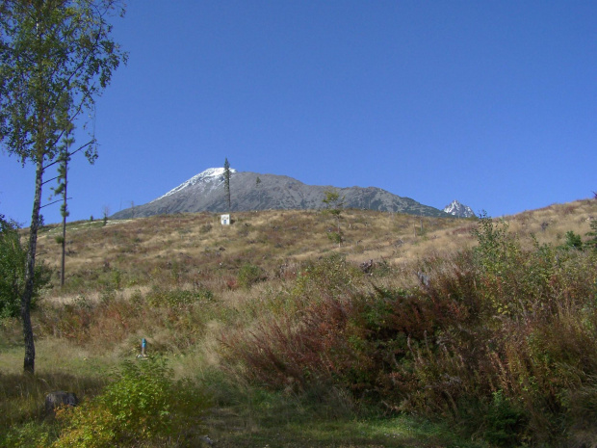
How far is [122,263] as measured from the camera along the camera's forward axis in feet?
146

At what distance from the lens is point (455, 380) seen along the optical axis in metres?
5.46

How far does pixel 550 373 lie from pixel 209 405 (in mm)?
3989

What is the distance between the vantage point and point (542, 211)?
107 ft

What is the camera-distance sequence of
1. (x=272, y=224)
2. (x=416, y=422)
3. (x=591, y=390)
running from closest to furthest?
(x=591, y=390), (x=416, y=422), (x=272, y=224)

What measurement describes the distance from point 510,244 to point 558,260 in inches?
28.4

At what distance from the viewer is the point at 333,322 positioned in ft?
25.0

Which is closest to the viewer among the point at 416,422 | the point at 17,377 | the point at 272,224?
the point at 416,422

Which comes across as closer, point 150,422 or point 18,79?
point 150,422

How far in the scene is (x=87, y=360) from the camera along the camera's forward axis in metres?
10.9

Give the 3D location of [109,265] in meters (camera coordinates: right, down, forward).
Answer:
(-18.47, 4.04, 43.59)

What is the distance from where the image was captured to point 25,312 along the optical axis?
8.47 metres

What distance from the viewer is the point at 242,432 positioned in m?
5.62

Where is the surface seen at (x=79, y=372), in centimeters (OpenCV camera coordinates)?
(-463, 313, 944)

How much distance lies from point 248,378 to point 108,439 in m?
3.70

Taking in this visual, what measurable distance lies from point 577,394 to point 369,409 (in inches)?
102

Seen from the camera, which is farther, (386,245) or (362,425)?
(386,245)

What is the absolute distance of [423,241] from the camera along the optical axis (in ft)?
103

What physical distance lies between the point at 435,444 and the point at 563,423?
131cm

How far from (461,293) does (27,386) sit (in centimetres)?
738

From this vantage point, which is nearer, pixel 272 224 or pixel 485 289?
pixel 485 289

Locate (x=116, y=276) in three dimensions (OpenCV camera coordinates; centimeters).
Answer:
(-1043, 299, 2566)

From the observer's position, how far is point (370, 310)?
7.11 m
